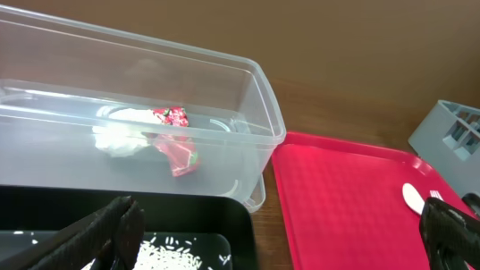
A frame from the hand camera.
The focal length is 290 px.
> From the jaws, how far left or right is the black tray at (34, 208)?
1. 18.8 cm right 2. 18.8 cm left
2
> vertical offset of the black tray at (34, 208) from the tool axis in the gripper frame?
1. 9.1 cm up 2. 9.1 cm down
2
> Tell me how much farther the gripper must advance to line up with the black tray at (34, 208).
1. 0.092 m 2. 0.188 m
1
